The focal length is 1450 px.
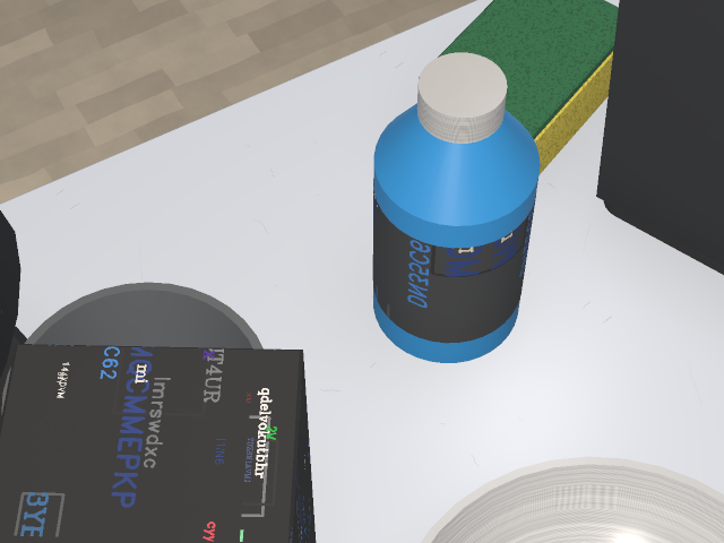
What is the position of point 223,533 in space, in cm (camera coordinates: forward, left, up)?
(31.2, 3.0, -5.6)

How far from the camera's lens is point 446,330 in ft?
1.840

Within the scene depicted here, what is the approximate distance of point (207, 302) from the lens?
46.6cm

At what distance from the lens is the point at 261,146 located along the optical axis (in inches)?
25.44

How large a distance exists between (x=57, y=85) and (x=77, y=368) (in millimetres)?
1600

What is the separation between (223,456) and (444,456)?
9.56 inches

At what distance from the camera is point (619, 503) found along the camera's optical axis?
20.17 inches

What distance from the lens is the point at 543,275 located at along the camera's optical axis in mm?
605

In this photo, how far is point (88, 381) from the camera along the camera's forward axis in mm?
334

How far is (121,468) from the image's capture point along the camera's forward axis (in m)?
0.321

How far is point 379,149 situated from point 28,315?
0.171 metres

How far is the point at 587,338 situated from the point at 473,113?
0.461ft

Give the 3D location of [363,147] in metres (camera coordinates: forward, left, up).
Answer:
(0.646, -0.001, 0.055)

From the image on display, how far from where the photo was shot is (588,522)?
0.516m

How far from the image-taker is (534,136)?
60.1 centimetres

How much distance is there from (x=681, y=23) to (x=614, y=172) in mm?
107

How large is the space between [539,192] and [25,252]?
0.221m

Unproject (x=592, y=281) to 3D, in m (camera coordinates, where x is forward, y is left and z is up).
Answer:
(0.603, -0.095, -0.004)
